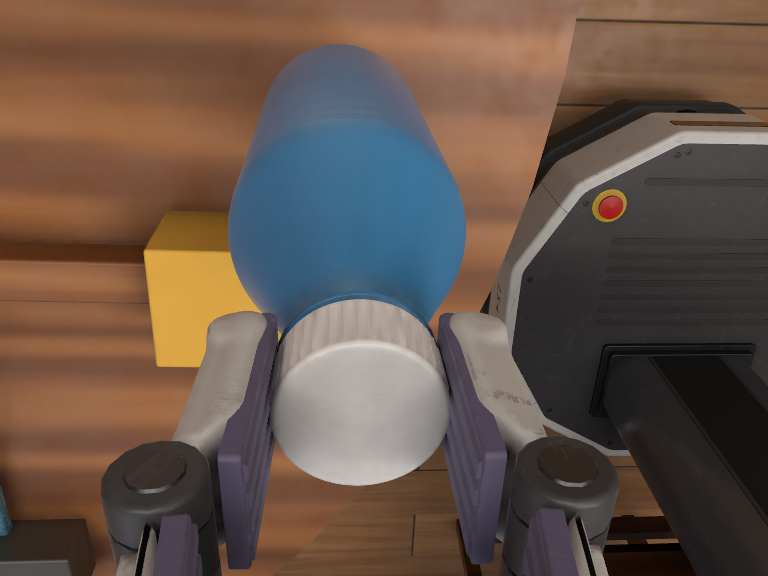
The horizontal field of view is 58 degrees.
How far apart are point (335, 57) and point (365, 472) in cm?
18.7

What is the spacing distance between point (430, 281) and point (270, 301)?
3.9 centimetres

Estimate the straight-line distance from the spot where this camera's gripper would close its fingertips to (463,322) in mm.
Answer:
26

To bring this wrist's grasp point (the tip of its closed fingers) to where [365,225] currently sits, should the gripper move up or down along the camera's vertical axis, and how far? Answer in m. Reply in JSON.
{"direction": "up", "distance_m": 0.037}

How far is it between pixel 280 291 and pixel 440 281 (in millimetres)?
41

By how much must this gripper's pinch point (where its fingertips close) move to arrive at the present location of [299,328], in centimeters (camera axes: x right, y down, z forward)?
(-1.2, -1.4, 0.0)

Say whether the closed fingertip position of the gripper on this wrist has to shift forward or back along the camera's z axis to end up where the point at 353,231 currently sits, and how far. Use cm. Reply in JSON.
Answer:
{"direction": "forward", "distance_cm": 2.4}

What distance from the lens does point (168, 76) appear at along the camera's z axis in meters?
0.36

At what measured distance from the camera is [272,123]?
8.32 inches

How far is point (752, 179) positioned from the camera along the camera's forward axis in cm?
94.1

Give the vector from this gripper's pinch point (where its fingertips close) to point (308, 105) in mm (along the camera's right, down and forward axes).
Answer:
(-18, -77, 72)

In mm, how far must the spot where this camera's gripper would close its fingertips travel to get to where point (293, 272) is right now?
38

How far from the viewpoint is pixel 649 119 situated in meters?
0.98

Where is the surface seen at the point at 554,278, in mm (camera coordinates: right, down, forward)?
(244, -14, 995)

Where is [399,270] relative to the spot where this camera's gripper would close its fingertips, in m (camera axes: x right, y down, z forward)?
(0.008, -0.026, 0.022)

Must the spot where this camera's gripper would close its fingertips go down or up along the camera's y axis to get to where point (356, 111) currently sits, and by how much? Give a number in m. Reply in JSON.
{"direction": "up", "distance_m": 0.072}

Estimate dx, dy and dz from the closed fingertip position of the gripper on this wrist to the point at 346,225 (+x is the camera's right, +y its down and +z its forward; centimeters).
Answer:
(-0.4, -3.7, 2.5)

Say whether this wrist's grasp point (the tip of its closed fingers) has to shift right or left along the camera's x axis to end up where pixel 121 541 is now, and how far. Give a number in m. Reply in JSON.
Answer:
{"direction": "left", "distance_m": 0.031}

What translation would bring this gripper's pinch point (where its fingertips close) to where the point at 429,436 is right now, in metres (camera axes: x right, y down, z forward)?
(0.013, 0.006, -0.003)

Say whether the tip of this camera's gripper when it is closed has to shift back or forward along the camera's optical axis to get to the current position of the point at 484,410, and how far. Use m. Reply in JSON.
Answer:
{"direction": "back", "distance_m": 0.021}
